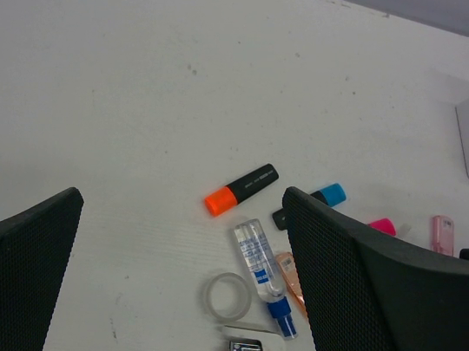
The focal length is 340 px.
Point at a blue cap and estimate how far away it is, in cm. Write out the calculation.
Pixel: (280, 311)
Edge pixels: (276, 301), (291, 337)
Apparent size = sqrt((291 - 276)^2 + (337 - 301)^2) = 39 px
Real size ≈ 4.0 cm
Distance from the camera = focal length * real size / apparent size = 340 * 4.0 / 39 = 34.9 cm
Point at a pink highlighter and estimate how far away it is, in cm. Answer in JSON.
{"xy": [443, 224], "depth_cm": 46.4}
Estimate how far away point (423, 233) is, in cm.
46.6
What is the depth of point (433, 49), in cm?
62.5
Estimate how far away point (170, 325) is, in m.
0.353
